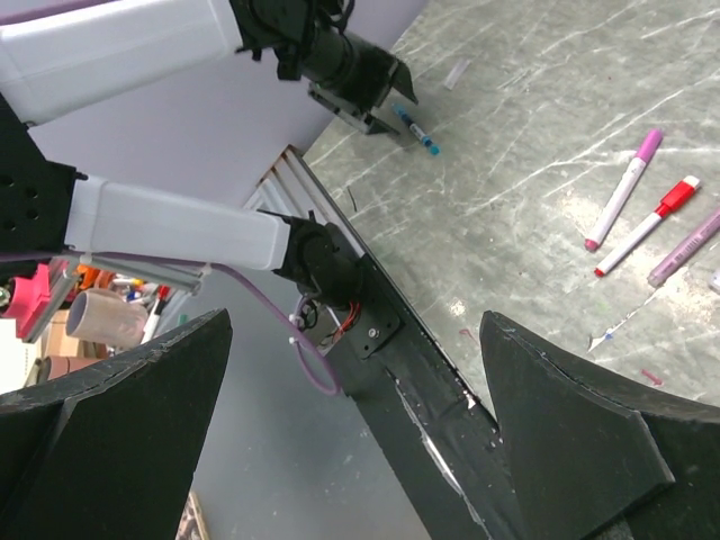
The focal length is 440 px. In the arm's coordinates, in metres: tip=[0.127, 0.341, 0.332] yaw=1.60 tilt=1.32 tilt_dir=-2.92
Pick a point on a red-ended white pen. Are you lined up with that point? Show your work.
Red-ended white pen: at (686, 188)
Going straight down, the gripper lands at: (585, 397)
Error right in the picture ≈ 0.112 m
Error up in the picture ≈ 0.164 m
Picture right, in the arm's axes = (cos(yaw), sin(yaw)) = (cos(1.60), sin(1.60)) = (-0.029, 1.000)
Picture up, in the arm's axes = (-sin(yaw), cos(yaw)) = (-1.000, -0.029)
Move = error right * picture right + error up * picture up = 0.112 * (-0.029, 1.000) + 0.164 * (-1.000, -0.029) = (-0.167, 0.107) m
Target = tip + move = (0.127, 0.341) + (-0.167, 0.107) = (-0.040, 0.448) m
Distance to move = sqrt((-0.167)^2 + 0.107^2) = 0.198 m
Lined up (within 0.02 m)? 0.198 >= 0.02, so no
